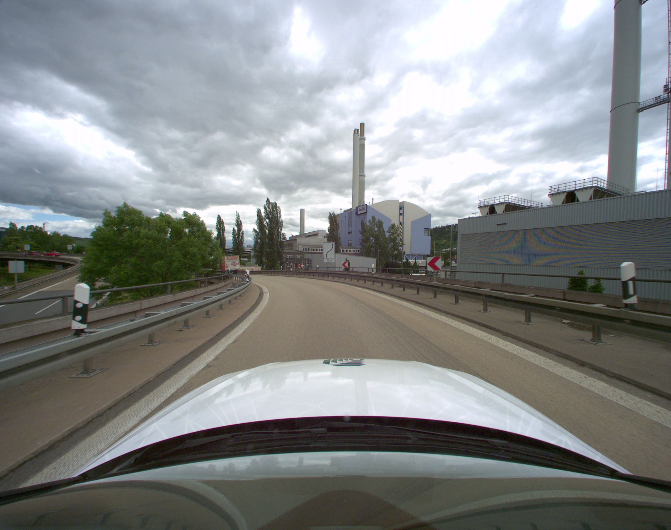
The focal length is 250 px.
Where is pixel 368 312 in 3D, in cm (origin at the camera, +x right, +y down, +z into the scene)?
(88, 149, 776)

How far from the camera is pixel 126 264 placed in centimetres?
1625

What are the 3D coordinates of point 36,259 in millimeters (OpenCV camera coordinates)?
(-90438, -1259, 74814)

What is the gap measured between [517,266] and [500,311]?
36.4 m

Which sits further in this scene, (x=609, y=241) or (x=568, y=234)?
(x=568, y=234)

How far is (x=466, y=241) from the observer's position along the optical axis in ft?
142

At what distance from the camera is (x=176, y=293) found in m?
7.45

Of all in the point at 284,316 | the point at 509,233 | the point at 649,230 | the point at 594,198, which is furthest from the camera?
the point at 509,233

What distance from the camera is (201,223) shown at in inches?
710

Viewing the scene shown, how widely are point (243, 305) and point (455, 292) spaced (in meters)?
7.63

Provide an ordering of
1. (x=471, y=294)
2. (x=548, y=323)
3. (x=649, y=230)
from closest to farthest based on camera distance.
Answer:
1. (x=548, y=323)
2. (x=471, y=294)
3. (x=649, y=230)

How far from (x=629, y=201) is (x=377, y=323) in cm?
3665

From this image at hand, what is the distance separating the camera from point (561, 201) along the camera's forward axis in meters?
32.7

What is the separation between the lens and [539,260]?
111 feet

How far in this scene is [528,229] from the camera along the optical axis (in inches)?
1374

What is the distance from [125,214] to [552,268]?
44.3 m

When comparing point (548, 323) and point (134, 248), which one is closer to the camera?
point (548, 323)

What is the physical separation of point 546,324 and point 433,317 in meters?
2.30

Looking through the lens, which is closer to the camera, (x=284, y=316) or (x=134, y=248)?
(x=284, y=316)

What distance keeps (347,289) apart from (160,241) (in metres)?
11.8

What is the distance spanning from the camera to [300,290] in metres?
15.5

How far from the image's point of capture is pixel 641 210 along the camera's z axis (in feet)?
84.5

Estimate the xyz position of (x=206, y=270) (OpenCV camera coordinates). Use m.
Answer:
(-10.21, 0.54, 19.18)
